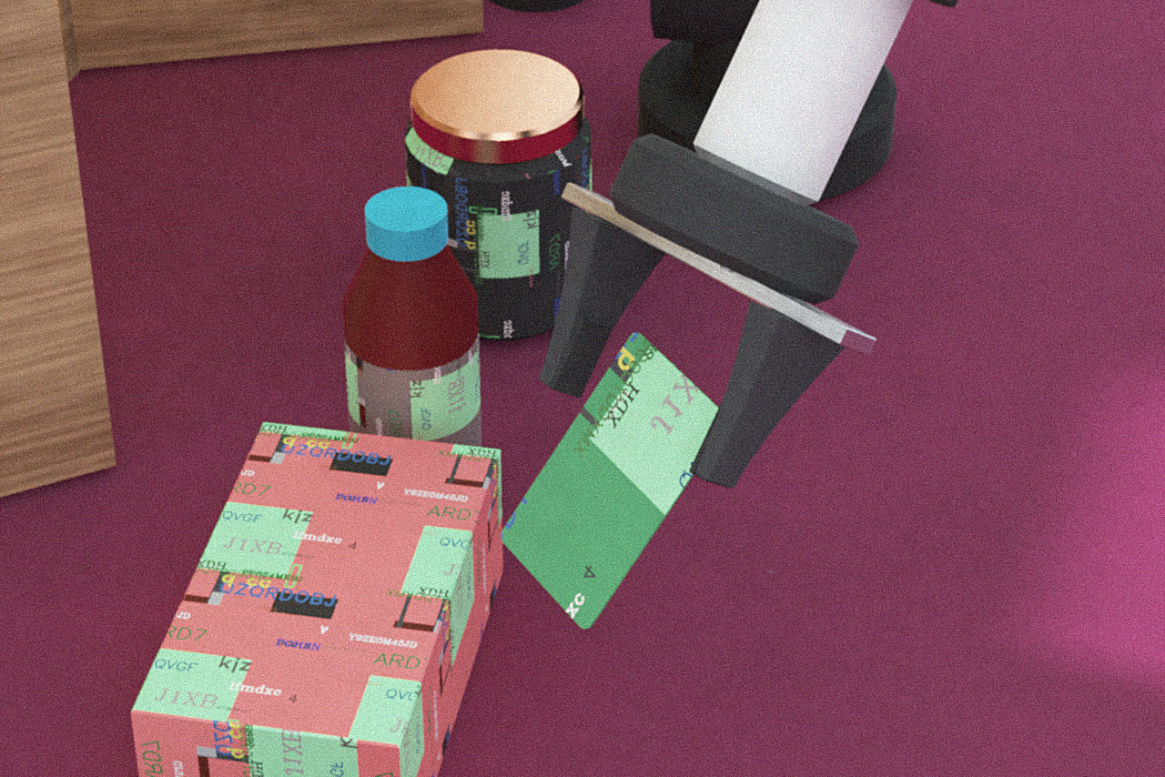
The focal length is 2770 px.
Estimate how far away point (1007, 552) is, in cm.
106.6
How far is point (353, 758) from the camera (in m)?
0.902
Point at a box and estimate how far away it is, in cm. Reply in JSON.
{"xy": [329, 612], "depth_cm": 94.7}
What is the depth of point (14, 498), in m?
1.092
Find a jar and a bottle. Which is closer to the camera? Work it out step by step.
Jar: pixel (503, 177), depth ≈ 112.3 cm
Bottle: pixel (411, 327), depth ≈ 101.5 cm
Compare the depths: 101.5 < 112.3
Closer to the camera: bottle
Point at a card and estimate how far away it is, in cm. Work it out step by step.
Location: (611, 480)
Edges: (542, 584), (683, 374)
Span in pixels = √((683 - 542)² + (584 - 374)²) = 253 px
Actual span ≈ 8.6 cm
Distance from the camera = focal length × actual span / span in pixels = 2770 × 8.6 / 253 = 94.2 cm
